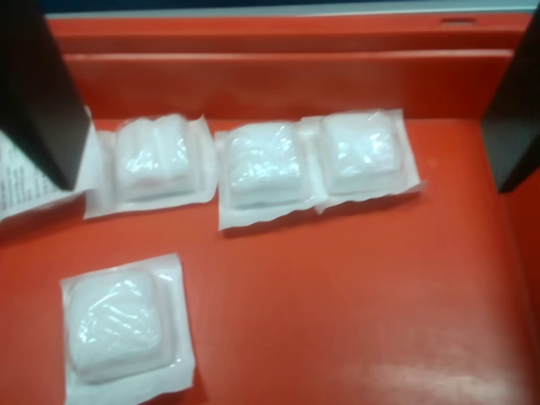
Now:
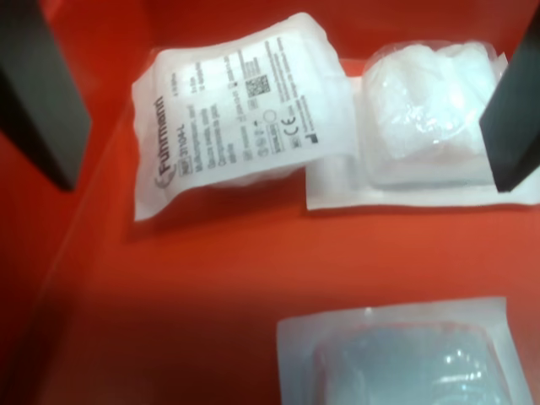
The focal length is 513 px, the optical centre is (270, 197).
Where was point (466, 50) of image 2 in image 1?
[167, 119]
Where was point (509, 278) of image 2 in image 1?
[189, 243]
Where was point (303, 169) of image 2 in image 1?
[82, 196]
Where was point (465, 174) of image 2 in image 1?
[168, 190]
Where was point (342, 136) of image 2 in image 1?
[92, 178]
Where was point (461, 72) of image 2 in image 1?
[161, 134]
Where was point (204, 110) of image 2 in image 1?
[15, 170]
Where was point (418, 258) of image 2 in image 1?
[144, 238]
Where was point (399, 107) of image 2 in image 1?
[126, 158]
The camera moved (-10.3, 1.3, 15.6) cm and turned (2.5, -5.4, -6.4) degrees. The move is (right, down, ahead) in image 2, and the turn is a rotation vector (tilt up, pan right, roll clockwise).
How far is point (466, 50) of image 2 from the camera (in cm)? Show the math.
In image 1: (167, 119)
Lens distortion: small
Without the rotation = (167, 119) rotated by (-2.5, 5.4, 6.4) degrees = (225, 135)
Shift in x = 225 − 466 = -241 px
Pixels from centre = 225 − 270 = -45 px
Depth = (focal length × move right − pixels from centre × move ahead) / shift = (513 × (-10.3) − (-45) × 15.6) / (-241) = (-5283.9 − (-702)) / (-241) = -4581.9 / (-241) = 19.0 cm
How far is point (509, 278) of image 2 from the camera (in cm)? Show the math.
In image 1: (189, 243)
Lens distortion: small
Without the rotation = (189, 243) rotated by (-2.5, 5.4, 6.4) degrees = (232, 258)
Shift in x = 232 − 509 = -277 px
Pixels from centre = 232 − 270 = -38 px
Depth = (focal length × move right − pixels from centre × move ahead) / shift = (513 × (-10.3) − (-38) × 15.6) / (-277) = (-5283.9 − (-592.8)) / (-277) = -4691.1 / (-277) = 16.9 cm
